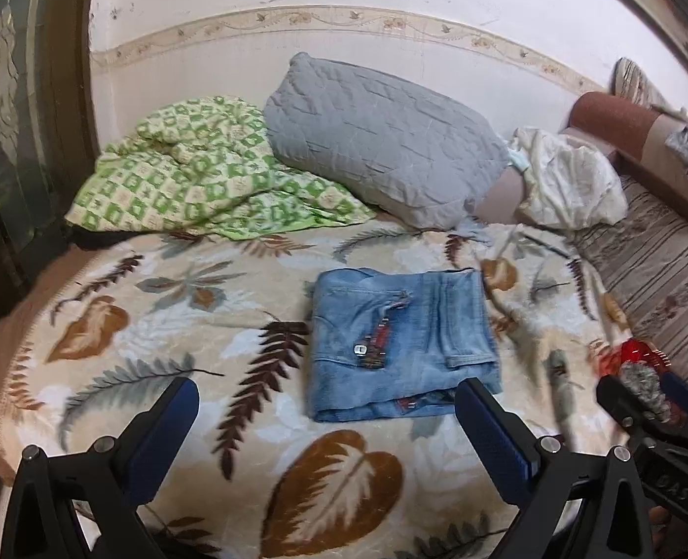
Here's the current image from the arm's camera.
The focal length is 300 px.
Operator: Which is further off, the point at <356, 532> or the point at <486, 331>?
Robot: the point at <486, 331>
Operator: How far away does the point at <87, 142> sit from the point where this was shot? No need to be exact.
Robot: 76 cm
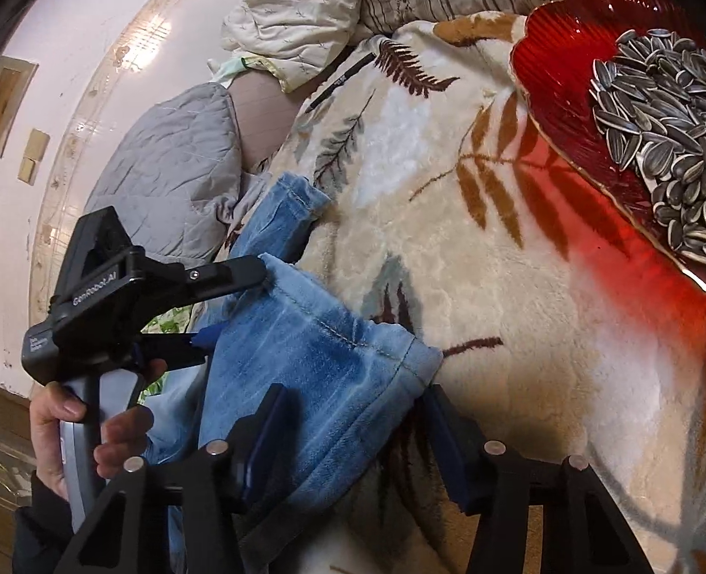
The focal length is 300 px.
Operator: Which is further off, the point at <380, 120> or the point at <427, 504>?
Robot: the point at <380, 120>
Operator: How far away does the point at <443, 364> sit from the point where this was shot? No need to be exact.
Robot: 12 cm
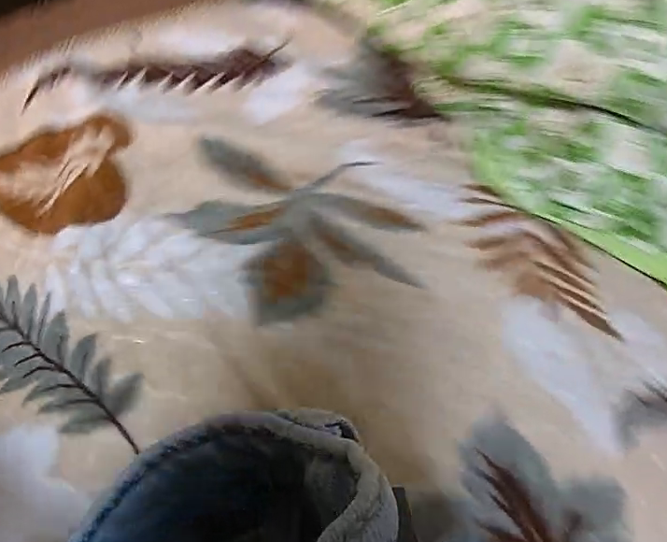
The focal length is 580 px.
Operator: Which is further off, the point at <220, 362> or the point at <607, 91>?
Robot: the point at <607, 91>
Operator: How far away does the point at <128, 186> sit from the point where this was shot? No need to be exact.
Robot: 37 cm
